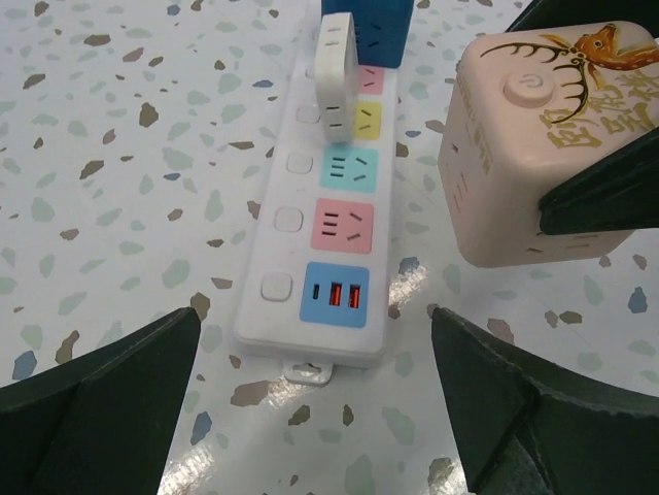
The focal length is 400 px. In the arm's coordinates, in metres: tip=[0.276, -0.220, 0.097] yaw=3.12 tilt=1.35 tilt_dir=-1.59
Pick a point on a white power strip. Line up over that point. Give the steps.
White power strip: at (314, 301)
Going straight down, the gripper lands at: (317, 357)
Error right in the picture ≈ -0.002 m
Error up in the picture ≈ 0.027 m
Picture right, in the arm's axes = (cos(yaw), sin(yaw)) = (cos(3.12), sin(3.12)) = (-1.000, 0.022)
Picture up, in the arm's axes = (-sin(yaw), cos(yaw)) = (-0.022, -1.000)
Move = error right × picture right + error up × picture up = -0.002 × (-1.000, 0.022) + 0.027 × (-0.022, -1.000) = (0.001, -0.027) m
Target = tip + move = (0.276, -0.220) + (0.001, -0.027) = (0.277, -0.247) m
Distance to move = √(0.001² + (-0.027)²) = 0.027 m
Lined up to begin with (within 0.02 m)? 0.027 ≥ 0.02, so no
